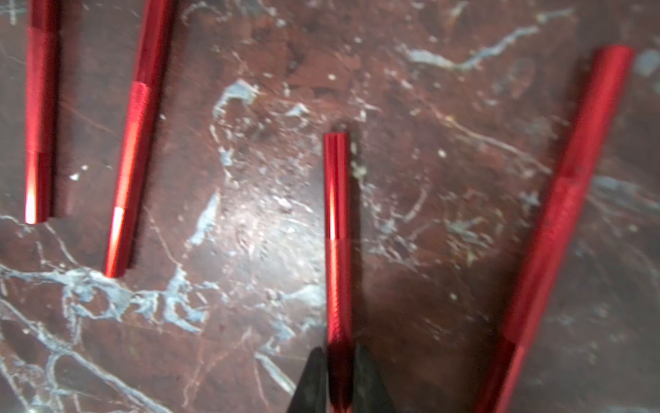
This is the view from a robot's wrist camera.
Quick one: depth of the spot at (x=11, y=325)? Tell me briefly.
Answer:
I'd say 147 millimeters.
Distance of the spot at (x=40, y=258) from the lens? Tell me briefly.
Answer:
Depth: 132 millimeters.
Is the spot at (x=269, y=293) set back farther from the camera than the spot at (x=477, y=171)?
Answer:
yep
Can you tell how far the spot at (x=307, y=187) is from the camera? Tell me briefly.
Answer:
Approximately 93 millimeters.
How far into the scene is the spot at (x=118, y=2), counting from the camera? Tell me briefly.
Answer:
Roughly 97 millimeters.
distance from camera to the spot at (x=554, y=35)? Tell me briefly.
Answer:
Approximately 68 millimeters.
